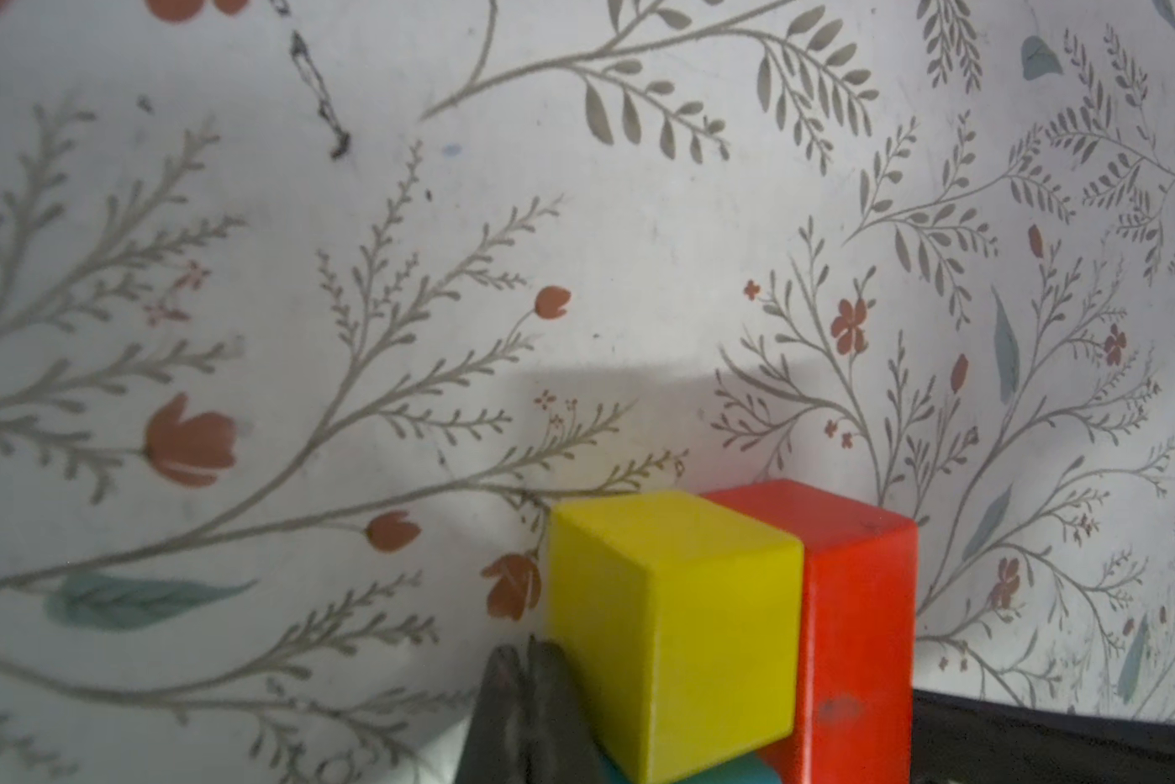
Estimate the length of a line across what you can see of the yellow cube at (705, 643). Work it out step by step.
True size ≈ 3.9 cm
Opposite edges: (550, 636), (798, 648)
Size in the image = √((798 - 550)² + (648 - 636)²) = 248 px
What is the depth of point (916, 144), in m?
0.141
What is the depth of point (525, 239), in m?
0.097
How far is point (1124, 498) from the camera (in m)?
0.205
